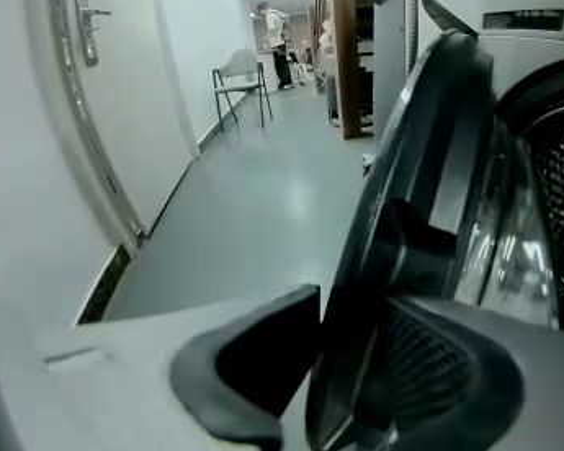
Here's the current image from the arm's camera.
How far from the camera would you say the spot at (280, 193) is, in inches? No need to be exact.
The depth is 54 in.
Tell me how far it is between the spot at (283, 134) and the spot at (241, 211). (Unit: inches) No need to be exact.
Somewhere around 42 in.
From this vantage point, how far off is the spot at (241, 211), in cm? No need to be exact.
Around 131 cm.
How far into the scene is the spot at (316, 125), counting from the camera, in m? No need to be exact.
About 2.14 m.
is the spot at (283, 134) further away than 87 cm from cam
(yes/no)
Yes.
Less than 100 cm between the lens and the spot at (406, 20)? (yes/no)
Yes.
